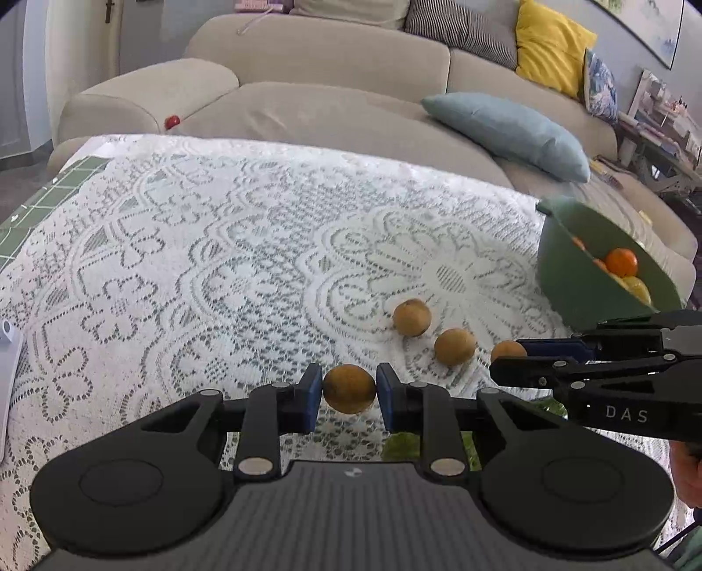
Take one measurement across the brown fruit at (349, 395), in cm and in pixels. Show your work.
True size ≈ 2.4 cm
Edges: (348, 364), (350, 415)
Size in the image = √((350 − 348)² + (415 − 364)²) = 51 px
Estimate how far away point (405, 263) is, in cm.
29.2
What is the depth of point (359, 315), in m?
0.238
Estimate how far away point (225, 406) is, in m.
0.090
